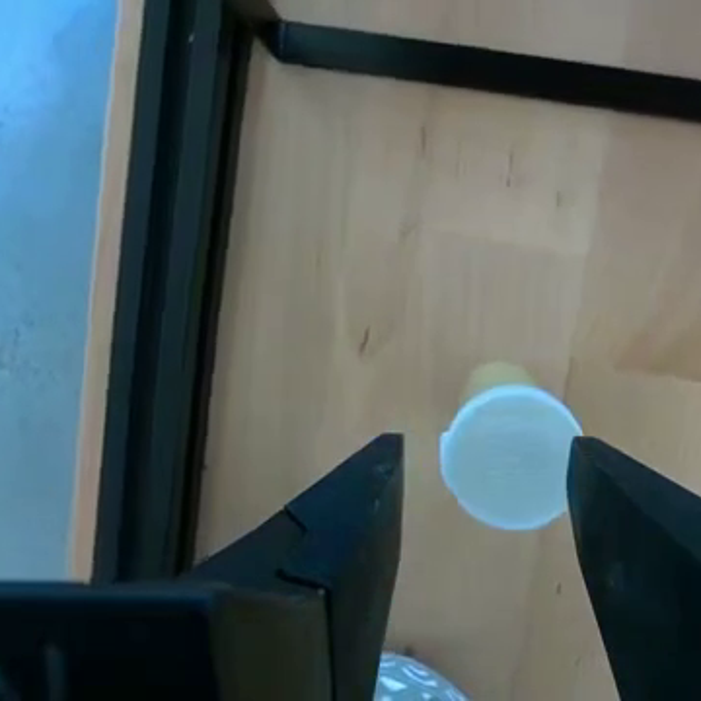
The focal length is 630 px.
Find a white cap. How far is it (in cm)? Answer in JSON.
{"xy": [505, 458], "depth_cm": 12.1}
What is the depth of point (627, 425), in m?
0.18
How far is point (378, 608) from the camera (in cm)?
8.4
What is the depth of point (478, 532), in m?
0.19
